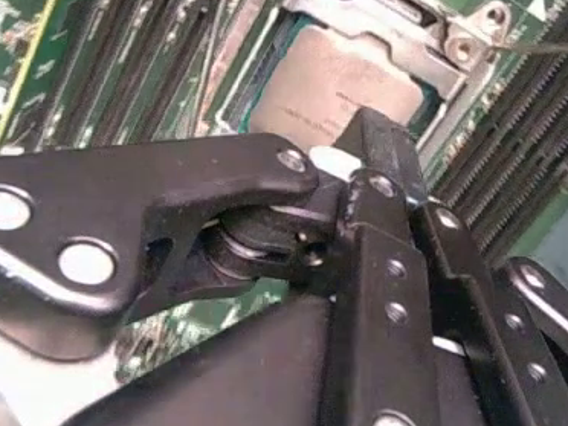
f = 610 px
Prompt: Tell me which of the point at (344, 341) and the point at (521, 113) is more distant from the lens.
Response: The point at (521, 113).

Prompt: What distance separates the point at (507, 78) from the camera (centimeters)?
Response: 18.4 centimeters.

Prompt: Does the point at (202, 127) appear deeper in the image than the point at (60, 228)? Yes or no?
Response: Yes.

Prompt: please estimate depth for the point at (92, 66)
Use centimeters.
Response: 18.2 centimeters.

